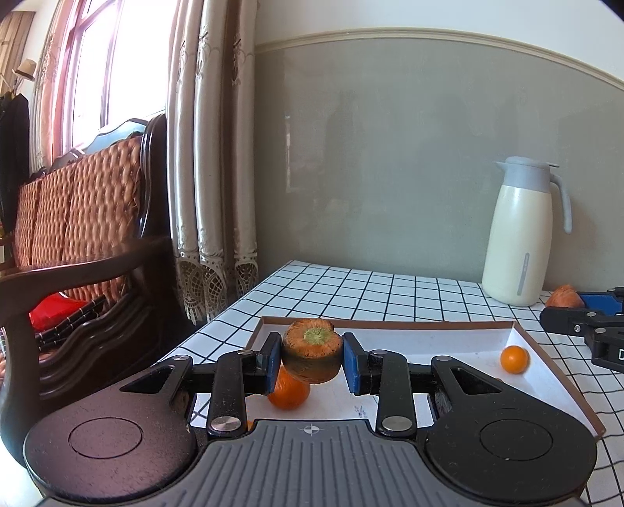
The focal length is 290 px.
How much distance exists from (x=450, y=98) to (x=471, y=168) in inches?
6.32

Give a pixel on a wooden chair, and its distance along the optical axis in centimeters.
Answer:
(77,242), 75.2 centimeters

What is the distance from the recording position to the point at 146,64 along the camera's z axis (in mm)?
832

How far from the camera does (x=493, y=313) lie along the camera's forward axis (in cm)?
43.9

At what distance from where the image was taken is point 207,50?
0.481 metres

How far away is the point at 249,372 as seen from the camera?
0.329ft

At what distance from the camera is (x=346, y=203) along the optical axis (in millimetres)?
649

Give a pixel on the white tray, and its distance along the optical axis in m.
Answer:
[428, 339], 0.332 m

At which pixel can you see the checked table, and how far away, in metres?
(370, 288), 0.551 metres

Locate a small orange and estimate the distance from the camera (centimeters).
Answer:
(287,388), 24.9 centimeters

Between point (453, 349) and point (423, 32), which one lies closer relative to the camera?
point (453, 349)

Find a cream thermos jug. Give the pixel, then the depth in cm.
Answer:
(522, 229), 41.7 cm

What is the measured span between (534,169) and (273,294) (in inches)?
21.02

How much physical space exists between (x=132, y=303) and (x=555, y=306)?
0.815 m

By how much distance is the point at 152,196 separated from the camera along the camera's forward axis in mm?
648

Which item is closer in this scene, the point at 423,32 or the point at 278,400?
the point at 278,400

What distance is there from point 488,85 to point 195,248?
759mm

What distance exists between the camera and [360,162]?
2.006 ft

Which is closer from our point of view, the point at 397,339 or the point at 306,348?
the point at 306,348

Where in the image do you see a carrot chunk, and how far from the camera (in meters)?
(312,348), 0.132 meters

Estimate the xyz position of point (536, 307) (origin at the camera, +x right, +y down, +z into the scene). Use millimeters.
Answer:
(442, 74, 444)

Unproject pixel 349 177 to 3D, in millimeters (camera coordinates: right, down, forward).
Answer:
(86, -206, 630)

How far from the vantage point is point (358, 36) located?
0.514 m
